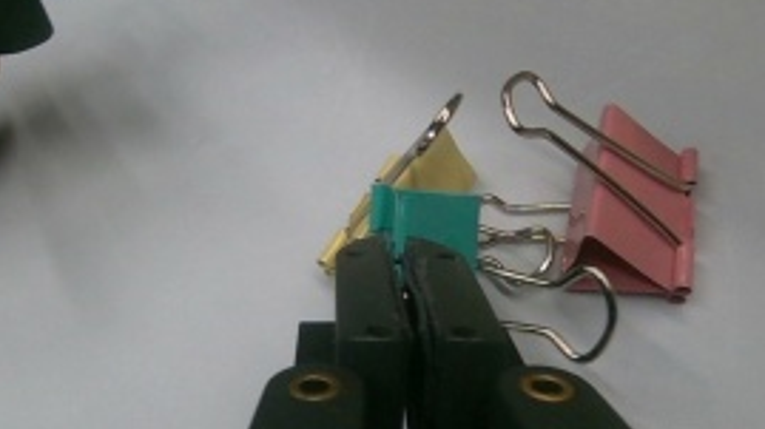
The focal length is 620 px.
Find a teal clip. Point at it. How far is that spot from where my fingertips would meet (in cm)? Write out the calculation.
Where the fingertips would meet: at (394, 311), depth ≈ 11.2 cm
Teal clip: at (433, 214), depth ≈ 12.7 cm
Forward = object depth - fingertip depth = 12.7 - 11.2 = 1.5 cm
Right of the fingertips ≈ 0.9 cm
Down from the fingertips ≈ -1.9 cm
Distance = √(forward² + right² + down²) = √(1.5² + 0.9² + (-1.9)²) = 2.6 cm
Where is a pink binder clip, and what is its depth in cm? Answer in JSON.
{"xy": [629, 240], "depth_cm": 13.0}
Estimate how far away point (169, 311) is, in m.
0.181
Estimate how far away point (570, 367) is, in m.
0.134
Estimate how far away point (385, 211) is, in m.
0.134
